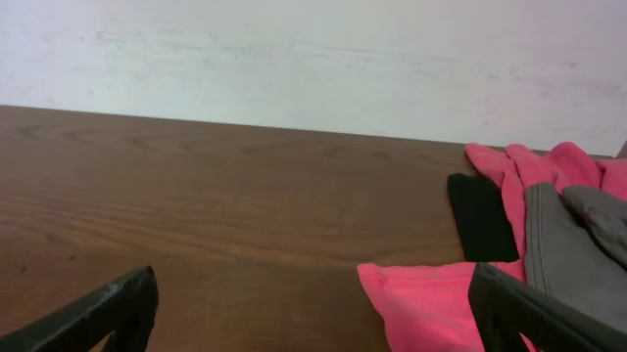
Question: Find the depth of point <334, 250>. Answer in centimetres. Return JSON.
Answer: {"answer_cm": 34.3}

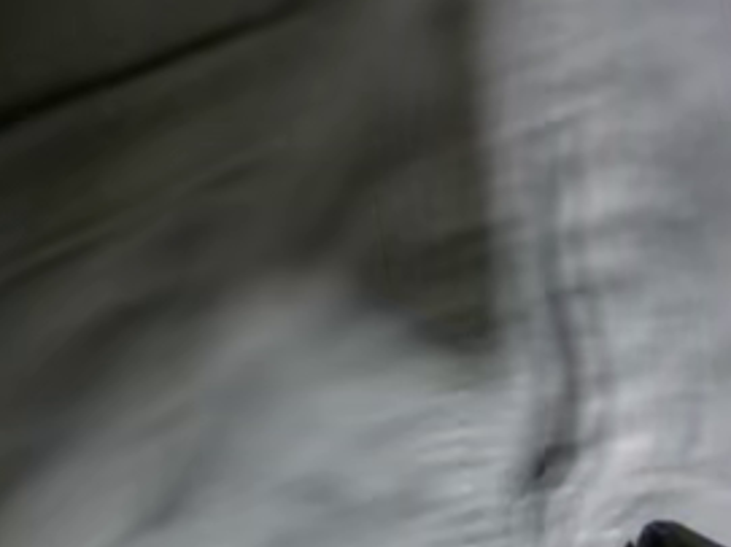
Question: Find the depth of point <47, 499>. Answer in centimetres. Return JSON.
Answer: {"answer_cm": 11.2}

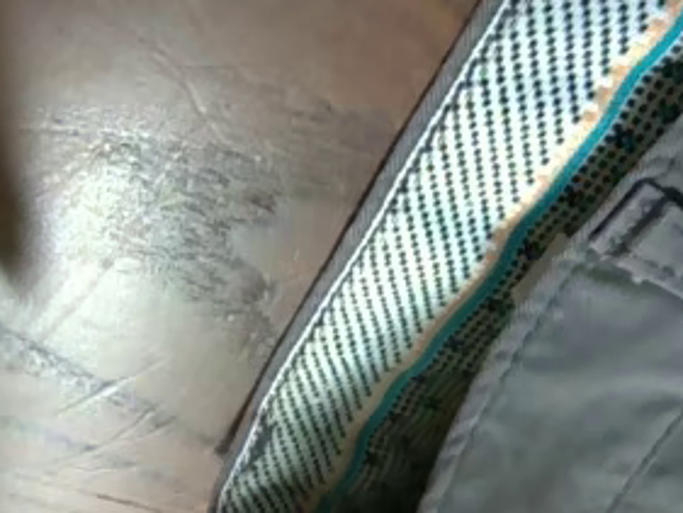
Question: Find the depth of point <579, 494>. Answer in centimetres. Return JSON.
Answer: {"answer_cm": 12.4}

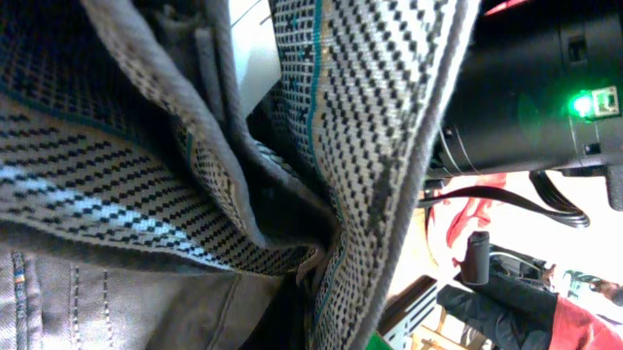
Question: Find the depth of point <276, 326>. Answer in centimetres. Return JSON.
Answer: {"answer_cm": 6.4}

